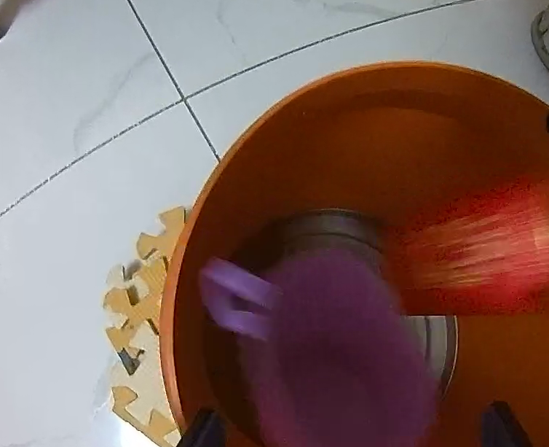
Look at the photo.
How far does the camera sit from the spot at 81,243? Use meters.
About 0.459m.
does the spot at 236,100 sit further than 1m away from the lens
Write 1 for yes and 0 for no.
0
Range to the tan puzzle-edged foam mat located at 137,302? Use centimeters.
The depth is 40.7cm.
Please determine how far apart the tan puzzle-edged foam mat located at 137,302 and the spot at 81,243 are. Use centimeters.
They're about 11.2cm apart.
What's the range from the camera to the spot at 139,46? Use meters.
I'd estimate 0.527m.
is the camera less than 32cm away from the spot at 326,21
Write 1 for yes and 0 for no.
0
